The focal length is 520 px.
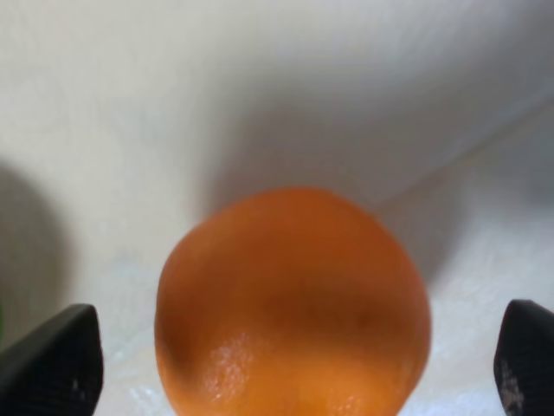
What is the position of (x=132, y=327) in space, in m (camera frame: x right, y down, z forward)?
(-0.041, 0.035, 0.152)

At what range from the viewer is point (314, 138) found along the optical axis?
0.132 meters

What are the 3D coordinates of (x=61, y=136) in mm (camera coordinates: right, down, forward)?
(-54, -17, 133)

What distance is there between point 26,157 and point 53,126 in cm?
1.1

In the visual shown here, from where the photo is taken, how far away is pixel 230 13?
0.401ft

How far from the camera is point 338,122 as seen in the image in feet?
0.427

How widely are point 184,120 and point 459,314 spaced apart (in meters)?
0.090

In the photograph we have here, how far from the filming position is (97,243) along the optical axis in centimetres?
14.4

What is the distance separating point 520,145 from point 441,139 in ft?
0.062

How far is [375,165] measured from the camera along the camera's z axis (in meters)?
0.133

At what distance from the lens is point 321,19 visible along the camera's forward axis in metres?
0.122

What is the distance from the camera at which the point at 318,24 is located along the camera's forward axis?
0.402ft

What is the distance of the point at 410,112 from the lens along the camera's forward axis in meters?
0.128

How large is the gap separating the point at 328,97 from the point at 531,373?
0.240 ft

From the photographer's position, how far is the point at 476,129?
12.9 centimetres

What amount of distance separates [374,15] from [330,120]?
26mm

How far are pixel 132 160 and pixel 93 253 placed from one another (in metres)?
0.029

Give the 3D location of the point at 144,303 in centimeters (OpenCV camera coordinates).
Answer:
(-3.7, 2.8, 15.0)
